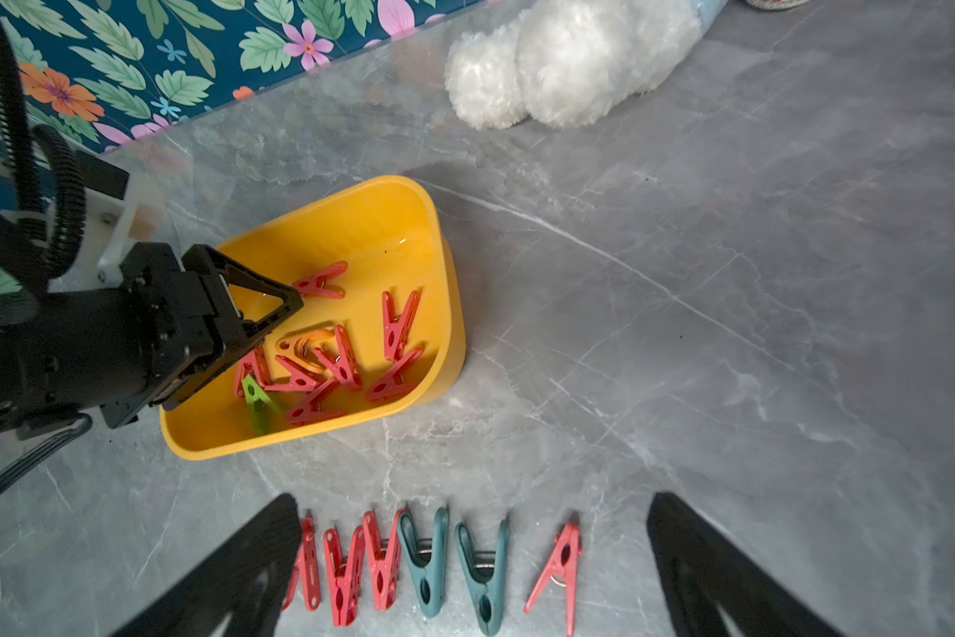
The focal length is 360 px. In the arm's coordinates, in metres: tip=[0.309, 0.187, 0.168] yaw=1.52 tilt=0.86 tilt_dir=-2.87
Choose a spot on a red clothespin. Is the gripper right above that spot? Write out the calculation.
Red clothespin: at (561, 566)
Going straight down, the gripper lands at: (548, 474)
Error right in the picture ≈ 0.006 m
Error up in the picture ≈ -0.048 m
Picture right, in the arm's axes = (cos(yaw), sin(yaw)) = (cos(1.52), sin(1.52)) = (0.051, 0.999)
Picture up, in the arm's axes = (-sin(yaw), cos(yaw)) = (-0.999, 0.051)
Move = error right · picture right + error up · picture up = 0.006 · (0.051, 0.999) + (-0.048) · (-0.999, 0.051) = (0.048, 0.004) m
Target = tip + move = (0.309, 0.187) + (0.048, 0.004) = (0.357, 0.191) m
Length of the move = √(0.048² + 0.004²) = 0.048 m
Lined up (within 0.02 m)? 0.048 ≥ 0.02, so no
